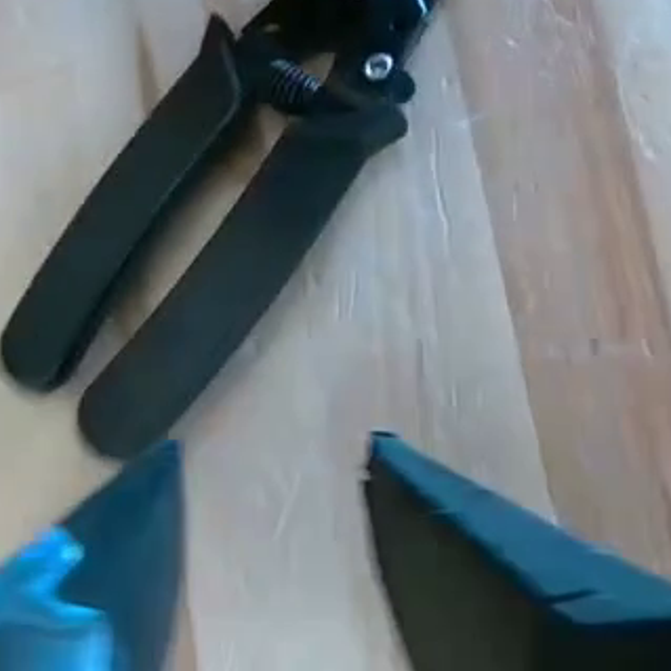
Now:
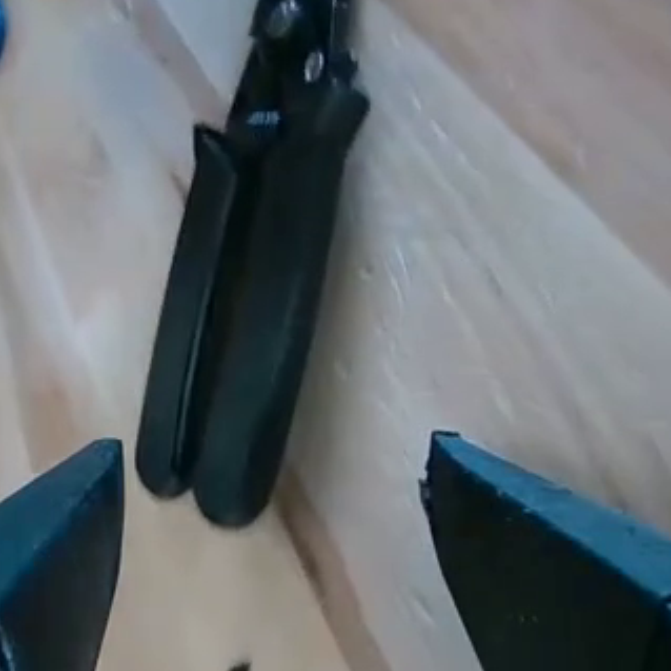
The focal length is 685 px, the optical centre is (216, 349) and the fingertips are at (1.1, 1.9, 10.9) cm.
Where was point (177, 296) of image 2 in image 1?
[116, 203]
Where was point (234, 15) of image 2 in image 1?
out of view
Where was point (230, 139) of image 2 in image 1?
[243, 60]
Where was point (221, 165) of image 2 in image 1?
[231, 88]
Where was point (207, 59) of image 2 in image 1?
out of view
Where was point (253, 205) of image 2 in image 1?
[236, 143]
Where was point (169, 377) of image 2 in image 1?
[80, 280]
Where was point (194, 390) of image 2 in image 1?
[103, 298]
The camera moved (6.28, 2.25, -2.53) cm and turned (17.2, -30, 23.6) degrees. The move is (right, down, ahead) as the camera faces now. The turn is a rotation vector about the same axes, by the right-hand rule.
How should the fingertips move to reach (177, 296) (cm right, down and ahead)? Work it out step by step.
Match in image 1: (116, 203)
Lens distortion: small
Without the rotation = (116, 203) rotated by (-17.2, 30, -23.6) degrees = (470, 385)
Parallax in x = 470 - 177 = 293 px
Pixels from centre = 470 - 216 = 254 px
Depth = (focal length * move right - pixels from centre * move ahead) / parallax = (685 * 6.28 - 254 * (-2.53)) / 293 = (4301.8 - (-642.62)) / 293 = 4944.42 / 293 = 16.9 cm
Right of the camera = (x - centre x) * depth / focal length = (177 - 216) * 16.9 / 685 = -1.0 cm
Down from the camera = (y - centre y) * depth / focal length = (296 - 349) * 16.9 / 685 = -1.3 cm
From the fingertips = (right, down, depth) - fingertips = (-1.0, -1.3, 16.9) - (1.1, 1.9, 10.9) = (-2.1, -3.2, 6.0) cm
Between the fingers? no
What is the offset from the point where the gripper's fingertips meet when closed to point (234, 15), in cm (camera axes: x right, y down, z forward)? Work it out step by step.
Match in image 1: out of view, so can't triangulate
Depth by eye ≈ 18.6 cm
Right of the camera = (x - centre x) * depth / focal length = (234 - 216) * 18.6 / 685 = 0.5 cm
Down from the camera = (y - centre y) * depth / focal length = (15 - 349) * 18.6 / 685 = -9.1 cm
From the fingertips = (right, down, depth) - fingertips = (0.5, -9.1, 18.6) - (1.1, 1.9, 10.9) = (-0.6, -11.0, 7.7) cm
Between the fingers? no
